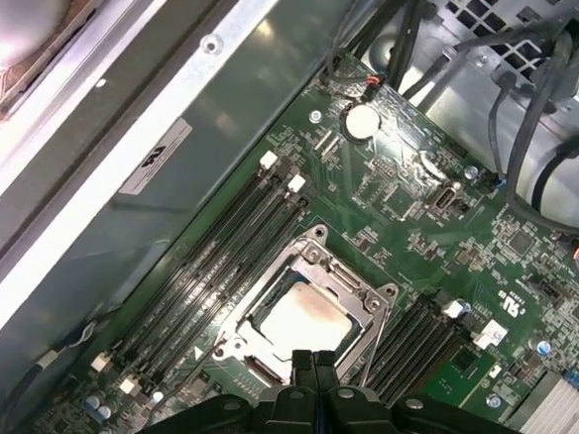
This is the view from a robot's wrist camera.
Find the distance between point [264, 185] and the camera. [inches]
It's about 9.2 inches away.
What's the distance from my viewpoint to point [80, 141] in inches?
I'd estimate 3.4 inches.
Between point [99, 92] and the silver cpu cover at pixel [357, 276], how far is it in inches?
Estimated: 7.0 inches.
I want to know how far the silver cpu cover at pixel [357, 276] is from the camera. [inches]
Somewhere near 9.1 inches.
